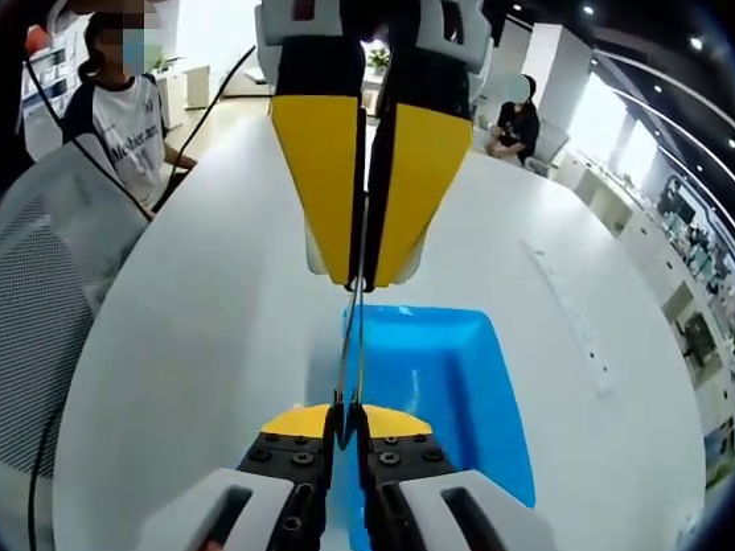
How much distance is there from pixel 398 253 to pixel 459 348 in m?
0.196

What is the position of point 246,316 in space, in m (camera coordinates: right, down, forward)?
(-0.106, 0.036, 0.228)

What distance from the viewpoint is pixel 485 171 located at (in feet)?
2.134

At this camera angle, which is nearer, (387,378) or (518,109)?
(387,378)

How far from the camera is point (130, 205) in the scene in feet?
0.800

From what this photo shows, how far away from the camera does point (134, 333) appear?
18.3 centimetres

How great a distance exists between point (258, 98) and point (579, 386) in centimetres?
478.6

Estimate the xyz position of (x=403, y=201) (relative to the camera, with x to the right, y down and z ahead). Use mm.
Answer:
(9, -18, 65)

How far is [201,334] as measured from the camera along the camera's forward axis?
0.204 meters

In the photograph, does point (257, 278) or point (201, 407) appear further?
point (257, 278)

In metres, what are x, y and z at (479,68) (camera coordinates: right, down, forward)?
(0.035, -0.063, 0.063)

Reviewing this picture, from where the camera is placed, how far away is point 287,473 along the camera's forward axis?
59 millimetres

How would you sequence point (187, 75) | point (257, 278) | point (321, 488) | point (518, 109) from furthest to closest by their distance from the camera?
point (187, 75), point (518, 109), point (257, 278), point (321, 488)

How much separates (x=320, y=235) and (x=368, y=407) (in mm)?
73

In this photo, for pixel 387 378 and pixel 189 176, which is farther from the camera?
pixel 189 176

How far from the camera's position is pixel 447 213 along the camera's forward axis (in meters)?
0.428

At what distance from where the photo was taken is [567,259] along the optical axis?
43.8 cm

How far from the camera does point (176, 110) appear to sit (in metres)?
2.326

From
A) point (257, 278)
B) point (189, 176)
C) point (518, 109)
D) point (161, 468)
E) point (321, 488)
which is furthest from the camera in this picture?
point (518, 109)

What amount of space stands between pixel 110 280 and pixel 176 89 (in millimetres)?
3522

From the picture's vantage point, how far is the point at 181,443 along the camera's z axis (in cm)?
13.9

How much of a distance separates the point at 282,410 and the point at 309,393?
2.5cm
